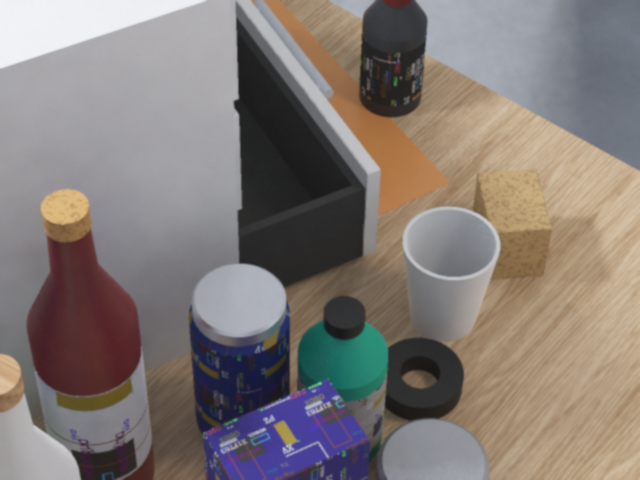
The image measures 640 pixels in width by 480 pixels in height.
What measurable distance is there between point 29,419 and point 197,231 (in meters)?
0.289

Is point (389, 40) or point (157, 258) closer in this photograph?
point (157, 258)

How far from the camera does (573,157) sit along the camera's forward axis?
4.824 ft

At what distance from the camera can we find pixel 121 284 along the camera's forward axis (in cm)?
121.1

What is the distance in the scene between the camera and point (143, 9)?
104.6cm

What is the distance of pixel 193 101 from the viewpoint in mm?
1112

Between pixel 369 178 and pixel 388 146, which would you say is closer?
pixel 369 178

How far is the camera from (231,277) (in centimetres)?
117.4

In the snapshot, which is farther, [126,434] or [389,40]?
[389,40]

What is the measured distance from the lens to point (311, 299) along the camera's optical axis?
135.5 centimetres

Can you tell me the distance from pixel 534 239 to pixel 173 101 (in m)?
0.376

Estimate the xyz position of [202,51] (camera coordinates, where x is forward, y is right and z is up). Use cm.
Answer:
(108.3, -7.9, 12.7)

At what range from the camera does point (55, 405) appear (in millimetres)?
1121

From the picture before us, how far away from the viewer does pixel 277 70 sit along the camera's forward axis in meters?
1.399

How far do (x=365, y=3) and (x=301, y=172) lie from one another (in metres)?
1.688

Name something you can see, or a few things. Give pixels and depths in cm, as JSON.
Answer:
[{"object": "bottle", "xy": [89, 352], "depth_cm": 107.3}, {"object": "jar", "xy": [238, 343], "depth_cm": 114.6}]

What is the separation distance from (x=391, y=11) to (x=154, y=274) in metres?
0.357

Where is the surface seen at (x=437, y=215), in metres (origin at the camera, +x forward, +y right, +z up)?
(1.301, 0.095, 0.020)
